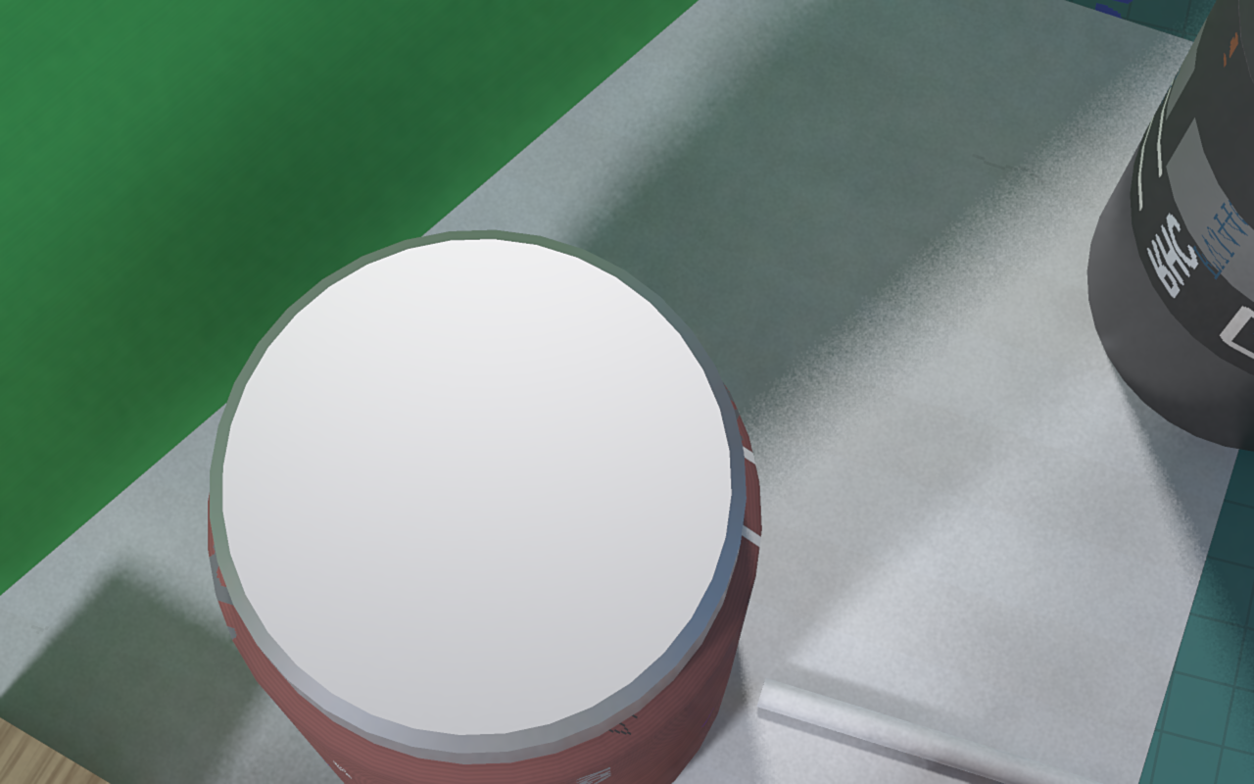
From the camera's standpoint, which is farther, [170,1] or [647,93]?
[647,93]

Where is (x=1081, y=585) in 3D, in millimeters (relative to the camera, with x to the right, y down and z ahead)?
(77, 33, 440)

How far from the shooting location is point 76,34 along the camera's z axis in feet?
0.99

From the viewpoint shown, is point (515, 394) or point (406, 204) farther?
point (406, 204)

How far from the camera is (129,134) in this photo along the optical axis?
0.34 m

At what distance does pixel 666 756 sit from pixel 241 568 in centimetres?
8.1

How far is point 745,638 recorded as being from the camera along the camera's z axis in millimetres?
437

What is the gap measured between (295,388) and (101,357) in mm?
65

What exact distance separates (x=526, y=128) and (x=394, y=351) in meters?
0.12

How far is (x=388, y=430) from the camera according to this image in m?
0.33

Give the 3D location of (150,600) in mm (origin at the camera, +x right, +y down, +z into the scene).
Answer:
(-80, 35, 438)

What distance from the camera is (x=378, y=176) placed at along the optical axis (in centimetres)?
41.6

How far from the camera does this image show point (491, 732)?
322 millimetres

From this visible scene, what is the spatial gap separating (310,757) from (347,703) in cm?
11.2

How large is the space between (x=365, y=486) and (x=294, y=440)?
11 millimetres

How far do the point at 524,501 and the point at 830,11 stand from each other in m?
0.17

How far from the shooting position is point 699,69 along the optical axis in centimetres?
46.4

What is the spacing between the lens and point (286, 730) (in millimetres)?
433

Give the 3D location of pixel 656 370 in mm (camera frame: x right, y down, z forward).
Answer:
(4, -3, 334)

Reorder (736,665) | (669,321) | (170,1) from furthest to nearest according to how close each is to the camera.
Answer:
(736,665), (669,321), (170,1)

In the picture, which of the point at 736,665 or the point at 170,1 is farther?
the point at 736,665

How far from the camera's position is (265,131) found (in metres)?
0.37

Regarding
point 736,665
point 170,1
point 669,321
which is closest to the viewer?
point 170,1
